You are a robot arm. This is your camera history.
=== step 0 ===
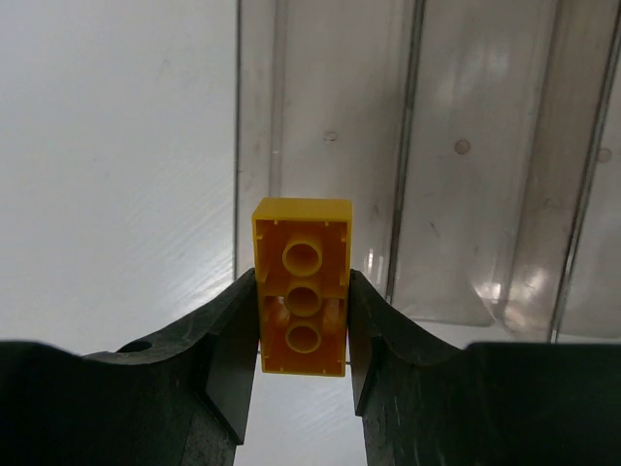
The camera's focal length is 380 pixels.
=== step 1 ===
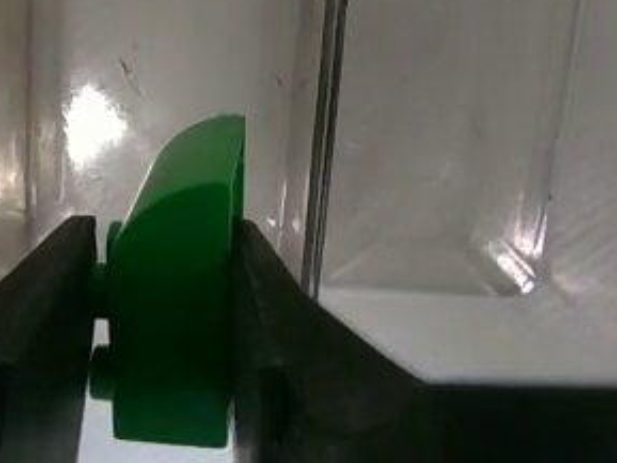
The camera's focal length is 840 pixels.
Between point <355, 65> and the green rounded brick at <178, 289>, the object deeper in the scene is point <355, 65>.
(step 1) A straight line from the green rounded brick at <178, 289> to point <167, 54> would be 4.8 inches long.
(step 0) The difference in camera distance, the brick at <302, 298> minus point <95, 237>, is -4.9 inches.
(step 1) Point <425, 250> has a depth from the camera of 10.3 inches.
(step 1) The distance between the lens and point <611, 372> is 11.0 inches.
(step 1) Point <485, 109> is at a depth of 9.8 inches.
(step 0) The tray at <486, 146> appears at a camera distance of 8.8 inches.
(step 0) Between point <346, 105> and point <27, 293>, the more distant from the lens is point <27, 293>.
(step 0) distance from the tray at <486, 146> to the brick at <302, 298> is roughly 6.1 inches
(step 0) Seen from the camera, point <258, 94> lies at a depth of 9.1 inches.
